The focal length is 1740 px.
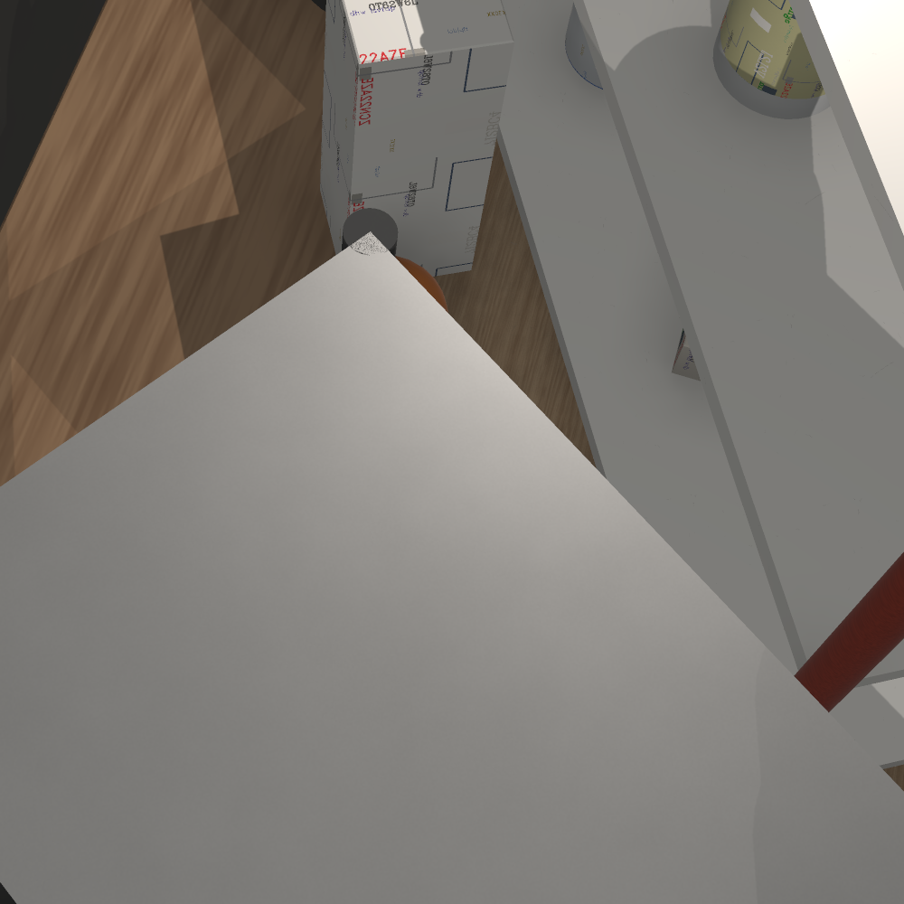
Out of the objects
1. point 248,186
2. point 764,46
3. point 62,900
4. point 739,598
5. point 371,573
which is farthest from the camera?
point 248,186

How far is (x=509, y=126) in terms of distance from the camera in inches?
38.92

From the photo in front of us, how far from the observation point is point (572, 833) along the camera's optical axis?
0.453 metres

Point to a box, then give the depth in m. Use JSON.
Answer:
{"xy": [413, 119], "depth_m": 0.816}

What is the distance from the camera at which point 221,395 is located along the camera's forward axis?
49.7 cm

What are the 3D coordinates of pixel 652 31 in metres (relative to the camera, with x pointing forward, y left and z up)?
(0.785, -0.090, 0.190)

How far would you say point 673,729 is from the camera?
467mm

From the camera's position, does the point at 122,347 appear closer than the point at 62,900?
No

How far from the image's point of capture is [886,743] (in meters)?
0.855

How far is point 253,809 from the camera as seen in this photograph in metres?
0.448

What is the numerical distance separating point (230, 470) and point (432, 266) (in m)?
0.474

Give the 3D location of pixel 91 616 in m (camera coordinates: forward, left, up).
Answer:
(0.466, 0.097, -0.044)

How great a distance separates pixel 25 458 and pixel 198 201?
17.8 cm

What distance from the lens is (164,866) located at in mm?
440

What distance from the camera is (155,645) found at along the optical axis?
0.464 metres

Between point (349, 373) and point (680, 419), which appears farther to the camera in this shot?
point (680, 419)

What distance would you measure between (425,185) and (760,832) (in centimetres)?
48.4

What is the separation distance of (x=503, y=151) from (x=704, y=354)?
310 mm
